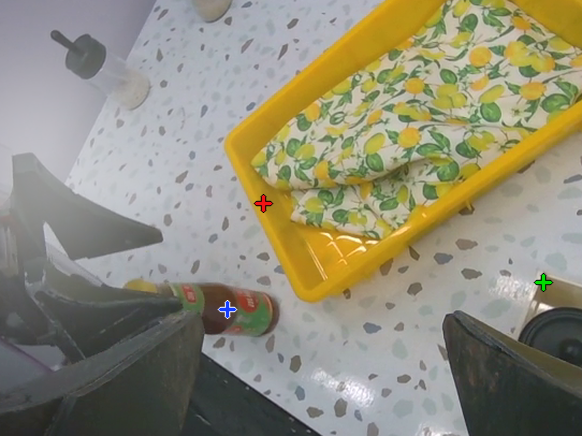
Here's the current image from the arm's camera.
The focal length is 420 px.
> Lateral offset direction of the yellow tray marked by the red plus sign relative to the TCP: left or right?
left
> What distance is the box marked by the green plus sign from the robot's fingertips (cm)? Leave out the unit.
24.9
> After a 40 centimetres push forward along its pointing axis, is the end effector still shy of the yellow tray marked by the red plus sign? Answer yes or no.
No
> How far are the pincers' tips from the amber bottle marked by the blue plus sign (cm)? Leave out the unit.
28.5
